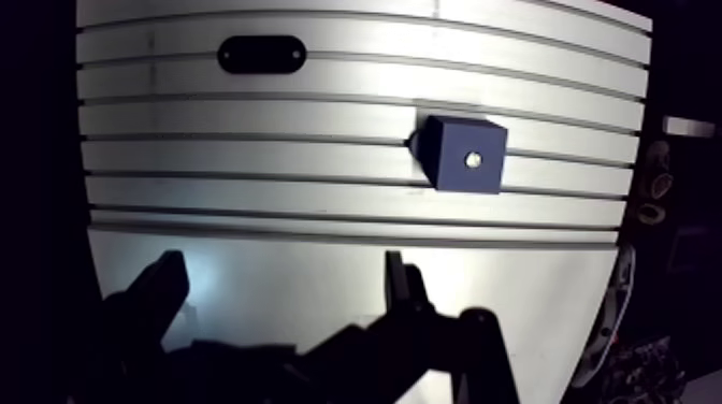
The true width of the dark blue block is 8 cm.
